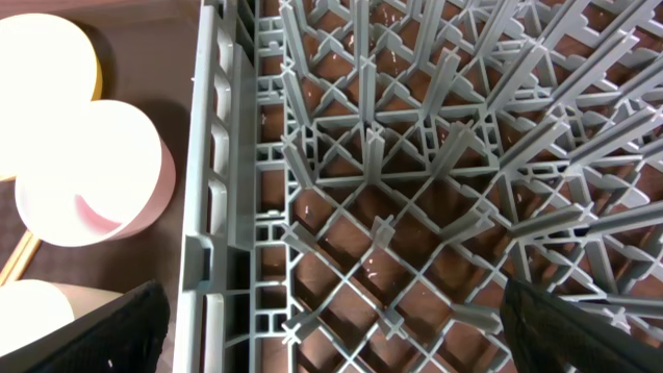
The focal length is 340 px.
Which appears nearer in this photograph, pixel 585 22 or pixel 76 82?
pixel 585 22

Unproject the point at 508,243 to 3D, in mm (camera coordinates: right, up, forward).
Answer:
(133, -43, 253)

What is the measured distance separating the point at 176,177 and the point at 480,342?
280mm

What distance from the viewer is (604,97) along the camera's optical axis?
0.274m

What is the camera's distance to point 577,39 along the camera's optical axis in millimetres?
302

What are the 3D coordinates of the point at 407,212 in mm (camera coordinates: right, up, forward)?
(60, -20, 270)

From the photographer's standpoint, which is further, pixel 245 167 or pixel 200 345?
pixel 245 167

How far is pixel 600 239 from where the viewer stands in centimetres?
24.6

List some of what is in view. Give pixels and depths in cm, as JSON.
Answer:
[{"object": "white bowl", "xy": [82, 177], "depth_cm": 29.5}]

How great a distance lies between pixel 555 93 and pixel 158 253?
355mm

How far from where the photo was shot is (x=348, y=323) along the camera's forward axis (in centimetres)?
25.5

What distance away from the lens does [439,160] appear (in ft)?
0.811

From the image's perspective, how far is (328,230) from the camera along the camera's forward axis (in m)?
0.276

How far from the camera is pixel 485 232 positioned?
26.3cm

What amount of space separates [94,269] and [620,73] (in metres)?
0.481

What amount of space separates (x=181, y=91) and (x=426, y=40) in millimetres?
231

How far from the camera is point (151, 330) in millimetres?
90

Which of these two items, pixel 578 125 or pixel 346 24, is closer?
pixel 578 125
